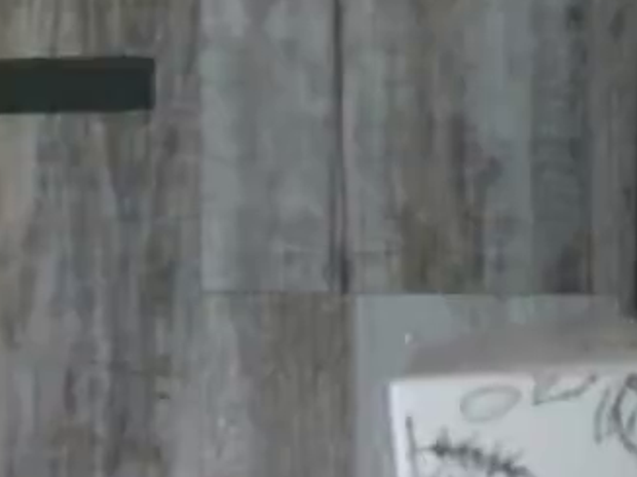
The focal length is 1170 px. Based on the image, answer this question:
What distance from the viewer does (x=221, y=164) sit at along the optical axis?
1.338 ft

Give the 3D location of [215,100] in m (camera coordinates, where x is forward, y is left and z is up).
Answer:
(0.409, 0.035, 0.047)

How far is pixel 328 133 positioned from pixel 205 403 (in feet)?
0.34

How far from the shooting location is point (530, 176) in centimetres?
40.2

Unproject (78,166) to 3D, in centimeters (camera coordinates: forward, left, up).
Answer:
(41.2, 8.2, 2.4)

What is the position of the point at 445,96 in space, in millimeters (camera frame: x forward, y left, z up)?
(405, -44, 49)

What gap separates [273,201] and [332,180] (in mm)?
21

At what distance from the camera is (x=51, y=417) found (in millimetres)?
410

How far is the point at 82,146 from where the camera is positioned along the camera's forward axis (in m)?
0.41

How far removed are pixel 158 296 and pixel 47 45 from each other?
0.306ft

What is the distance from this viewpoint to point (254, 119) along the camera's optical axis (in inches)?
16.06

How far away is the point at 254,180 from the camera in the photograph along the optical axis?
0.41m

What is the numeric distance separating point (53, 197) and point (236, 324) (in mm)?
76

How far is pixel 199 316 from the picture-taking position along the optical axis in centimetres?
40.7

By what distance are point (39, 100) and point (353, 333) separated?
0.13m

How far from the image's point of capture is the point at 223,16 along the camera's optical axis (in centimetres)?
41.0

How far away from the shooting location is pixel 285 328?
1.329 feet

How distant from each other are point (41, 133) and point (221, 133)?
61mm
